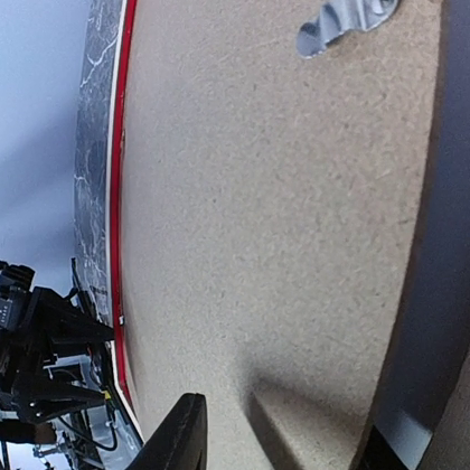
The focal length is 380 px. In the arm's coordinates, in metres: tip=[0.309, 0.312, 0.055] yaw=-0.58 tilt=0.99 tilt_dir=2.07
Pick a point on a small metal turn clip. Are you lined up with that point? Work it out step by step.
Small metal turn clip: at (318, 36)
Going straight down, the gripper lands at: (288, 402)
Gap right in the image ≈ 0.008 m
Gap up in the image ≈ 0.097 m
Image right, in the arm's axes = (cos(yaw), sin(yaw)) = (cos(-0.58), sin(-0.58)) = (0.836, -0.548)
Image up, in the arm's axes = (-sin(yaw), cos(yaw)) = (0.548, 0.836)
Move = gap right × image right + gap up × image up = 0.008 × (0.836, -0.548) + 0.097 × (0.548, 0.836) = (0.060, 0.077) m
New position = tip + move = (0.309, 0.312) + (0.060, 0.077) = (0.369, 0.389) m
Distance to move = √(0.060² + 0.077²) = 0.098 m
Lined up (within 0.02 m)? 0.098 ≥ 0.02, so no
